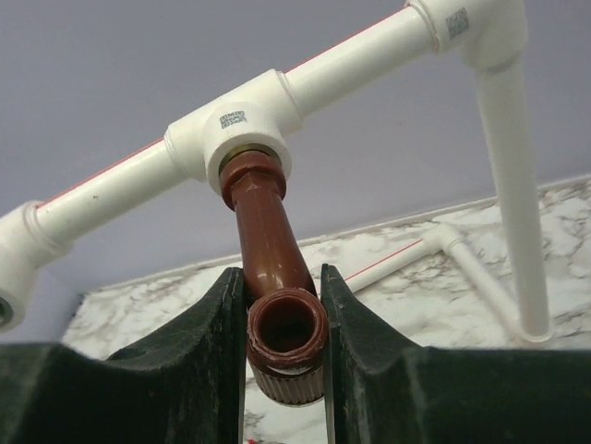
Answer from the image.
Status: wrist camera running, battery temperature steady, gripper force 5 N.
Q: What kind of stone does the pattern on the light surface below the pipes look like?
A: Marble
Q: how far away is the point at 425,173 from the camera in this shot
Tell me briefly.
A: Estimated at 57.8 centimetres.
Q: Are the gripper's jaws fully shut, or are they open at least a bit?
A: Open at least a bit
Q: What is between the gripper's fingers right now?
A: A brown faucet-like fitting
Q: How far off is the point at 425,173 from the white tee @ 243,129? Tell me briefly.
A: Just about 46.4 centimetres.
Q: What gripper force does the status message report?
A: 5 N
